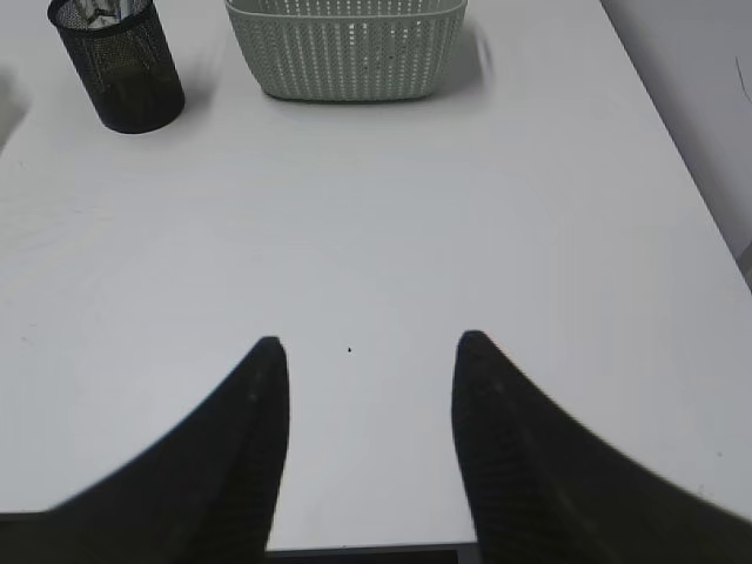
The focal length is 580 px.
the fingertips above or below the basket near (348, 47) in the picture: Below
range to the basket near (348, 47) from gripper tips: 16.1 inches
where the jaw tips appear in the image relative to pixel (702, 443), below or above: Above
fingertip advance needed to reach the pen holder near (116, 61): 15.5 inches
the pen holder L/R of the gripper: Left
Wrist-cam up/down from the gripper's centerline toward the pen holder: Up
